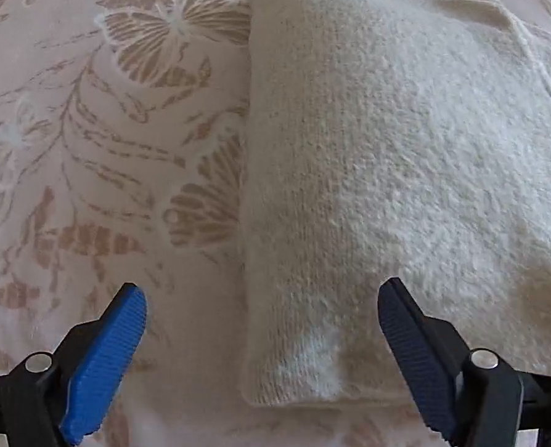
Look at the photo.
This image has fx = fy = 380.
Distance of the point at [77, 415] from the lens?
Answer: 64 millimetres
Guess how far the point at [198, 28] is from the lens.
Answer: 259 millimetres
Which is the closer of the two, the pink butterfly-print bedspread at pixel [27, 128] or the cream knitted sweater at pixel [415, 177]?
Answer: The cream knitted sweater
Which is nearest the camera out of the point at [394, 438] and the point at [111, 330]?
Answer: The point at [111, 330]
Which one is deeper in the image, the point at [354, 425] or the point at [80, 164]?
Answer: The point at [80, 164]
Compute the depth of the point at [390, 36] in camera coordinates.
Answer: 164 millimetres
